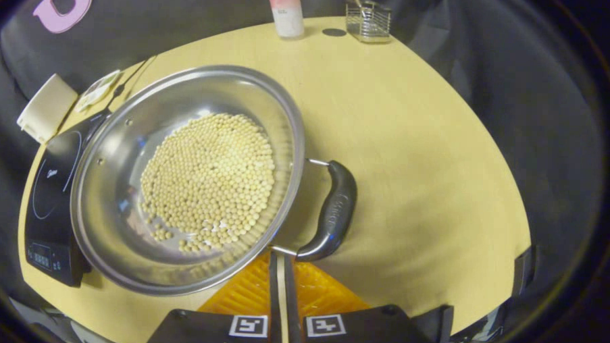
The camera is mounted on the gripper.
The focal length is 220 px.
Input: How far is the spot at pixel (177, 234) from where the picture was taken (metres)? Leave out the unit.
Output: 0.197
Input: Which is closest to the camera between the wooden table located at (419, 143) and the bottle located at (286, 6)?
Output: wooden table
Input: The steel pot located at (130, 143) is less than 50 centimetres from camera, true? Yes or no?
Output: Yes.
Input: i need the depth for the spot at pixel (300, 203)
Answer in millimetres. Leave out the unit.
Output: 215
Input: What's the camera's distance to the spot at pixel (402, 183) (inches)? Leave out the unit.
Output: 8.7
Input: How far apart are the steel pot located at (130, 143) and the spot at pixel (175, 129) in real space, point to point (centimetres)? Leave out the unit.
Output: 7.4
